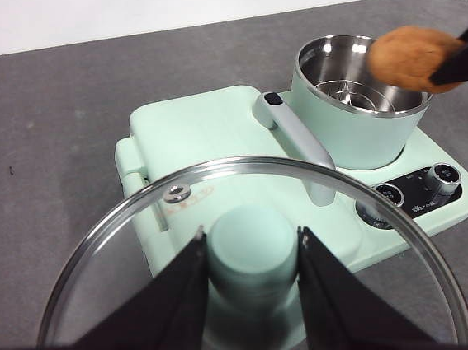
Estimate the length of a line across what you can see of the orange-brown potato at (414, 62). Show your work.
Real size ~ 5.1 cm
Endpoints: (411, 89), (419, 27)
Size in the image = sqrt((419 - 411)**2 + (89 - 27)**2) = 63 px
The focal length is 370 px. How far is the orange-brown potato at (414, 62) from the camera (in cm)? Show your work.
Depth = focal length * real size / size in the image = 370 * 5.1 / 63 = 30.0 cm
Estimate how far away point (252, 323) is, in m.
0.115
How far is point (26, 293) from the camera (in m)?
0.358
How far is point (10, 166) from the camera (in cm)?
46.2
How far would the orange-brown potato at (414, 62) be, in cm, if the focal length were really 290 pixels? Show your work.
Depth = focal length * real size / size in the image = 290 * 5.1 / 63 = 23.5 cm
